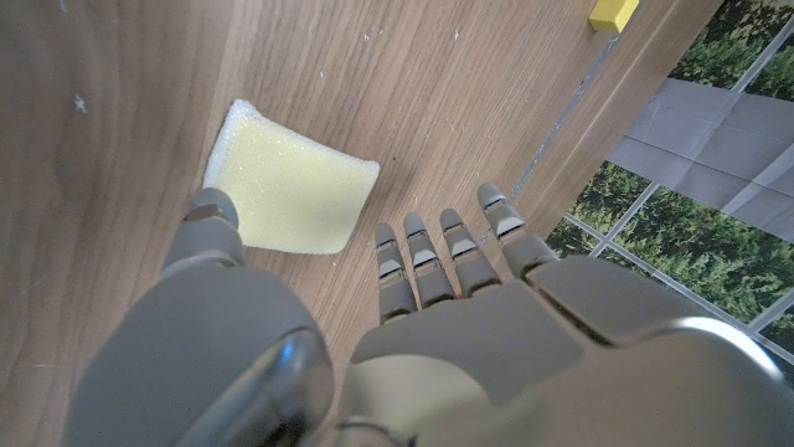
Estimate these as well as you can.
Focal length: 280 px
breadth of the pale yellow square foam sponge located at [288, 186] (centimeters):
11
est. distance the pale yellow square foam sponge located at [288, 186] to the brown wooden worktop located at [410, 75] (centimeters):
11
